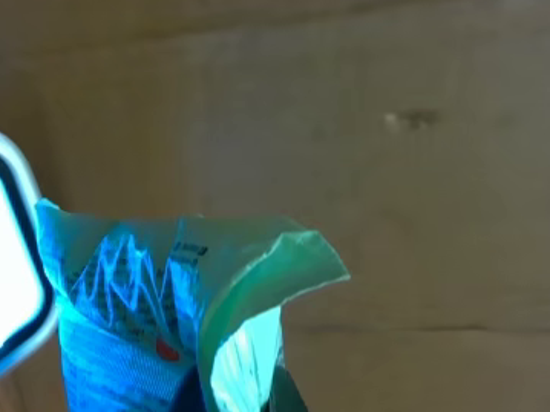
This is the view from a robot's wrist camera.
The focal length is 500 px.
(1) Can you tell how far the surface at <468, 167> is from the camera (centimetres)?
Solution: ~21.5 cm
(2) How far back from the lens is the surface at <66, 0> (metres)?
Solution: ~0.225 m
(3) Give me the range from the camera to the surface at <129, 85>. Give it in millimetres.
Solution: ~232 mm
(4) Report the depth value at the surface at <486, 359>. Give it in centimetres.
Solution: ~24.0 cm
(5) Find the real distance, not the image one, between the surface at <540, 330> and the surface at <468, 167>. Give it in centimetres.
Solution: ~8.3 cm
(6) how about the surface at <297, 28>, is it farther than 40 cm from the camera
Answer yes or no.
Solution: No
